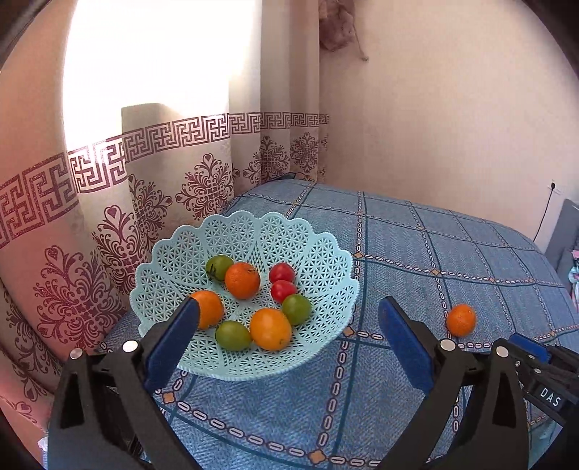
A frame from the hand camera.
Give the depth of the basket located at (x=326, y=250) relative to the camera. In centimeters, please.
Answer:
25.1
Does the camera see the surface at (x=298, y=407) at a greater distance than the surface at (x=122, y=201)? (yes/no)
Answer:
no
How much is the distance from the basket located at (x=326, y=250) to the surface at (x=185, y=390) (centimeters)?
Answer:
20.7
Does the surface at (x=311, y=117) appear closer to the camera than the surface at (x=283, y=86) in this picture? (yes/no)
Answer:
no
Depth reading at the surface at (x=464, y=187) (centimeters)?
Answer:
89.4
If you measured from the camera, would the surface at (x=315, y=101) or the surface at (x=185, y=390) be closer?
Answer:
surface at (x=185, y=390)
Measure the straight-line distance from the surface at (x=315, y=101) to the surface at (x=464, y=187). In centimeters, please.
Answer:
90.4
